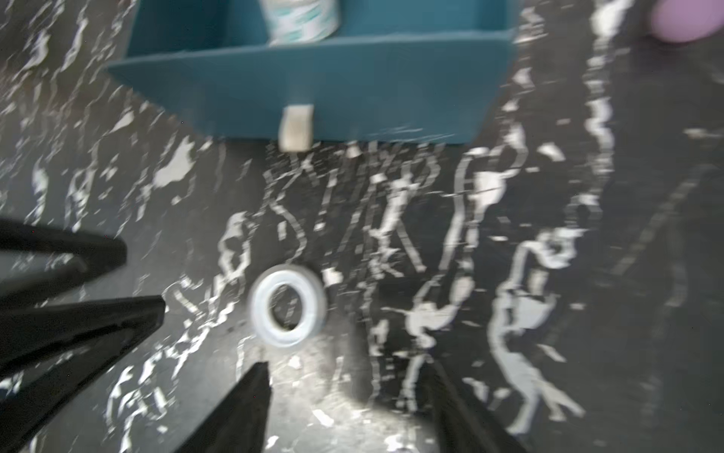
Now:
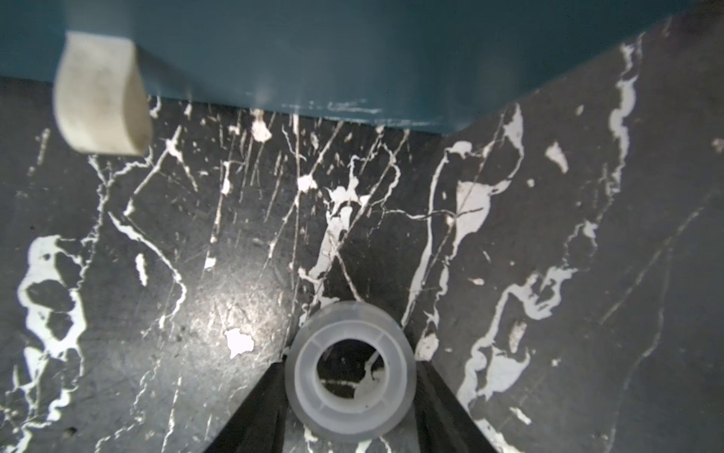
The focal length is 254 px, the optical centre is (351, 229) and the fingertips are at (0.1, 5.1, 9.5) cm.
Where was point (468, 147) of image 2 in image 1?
[483, 150]
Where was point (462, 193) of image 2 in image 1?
[479, 178]
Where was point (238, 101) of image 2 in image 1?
[342, 137]
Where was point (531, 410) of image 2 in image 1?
[562, 348]
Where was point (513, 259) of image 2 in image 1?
[525, 222]
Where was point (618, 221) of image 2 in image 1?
[616, 192]
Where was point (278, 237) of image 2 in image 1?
[358, 210]
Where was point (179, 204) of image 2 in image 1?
[306, 193]
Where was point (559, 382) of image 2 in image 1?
[585, 325]
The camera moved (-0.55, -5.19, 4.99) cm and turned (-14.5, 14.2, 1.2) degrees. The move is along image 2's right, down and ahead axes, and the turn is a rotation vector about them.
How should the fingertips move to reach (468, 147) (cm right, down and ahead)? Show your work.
In image 1: (483, 150)
Lens distortion: small
Without the rotation = (483, 150) rotated by (14.5, -14.2, -1.2) degrees = (419, 81)
Disparity in y = 81 − 147 = -66 px
Pixels from centre = 81 − 229 = -148 px
Depth = (focal length × move down − pixels from centre × move ahead) / disparity = (254 × (-5.19) − (-148) × 4.99) / (-66) = (-1318.26 − (-738.52)) / (-66) = -579.74 / (-66) = 8.8 cm
Right of the camera = (x − centre x) × depth / focal length = (468 − 351) × 8.8 / 254 = 4.1 cm
Down from the camera = (y − centre y) × depth / focal length = (147 − 229) × 8.8 / 254 = -2.8 cm
From the fingertips = (right, down, depth) − fingertips = (4.1, -2.8, 8.8) − (0.1, 5.1, 9.5) = (4.0, -7.9, -0.7) cm
Would the fingertips close on that exact spot? no
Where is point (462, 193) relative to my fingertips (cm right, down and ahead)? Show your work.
In image 1: (479, 178)
Lens distortion: small
Without the rotation = (479, 178) rotated by (14.5, -14.2, -1.2) degrees = (413, 112)
Disparity in y = 112 − 193 = -81 px
Pixels from centre = 112 − 229 = -117 px
Depth = (focal length × move down − pixels from centre × move ahead) / disparity = (254 × (-5.19) − (-117) × 4.99) / (-81) = (-1318.26 − (-583.83)) / (-81) = -734.43 / (-81) = 9.1 cm
Right of the camera = (x − centre x) × depth / focal length = (462 − 351) × 9.1 / 254 = 4.0 cm
Down from the camera = (y − centre y) × depth / focal length = (193 − 229) × 9.1 / 254 = -1.3 cm
From the fingertips = (right, down, depth) − fingertips = (4.0, -1.3, 9.1) − (0.1, 5.1, 9.5) = (3.9, -6.4, -0.4) cm
Would the fingertips close on that exact spot? no
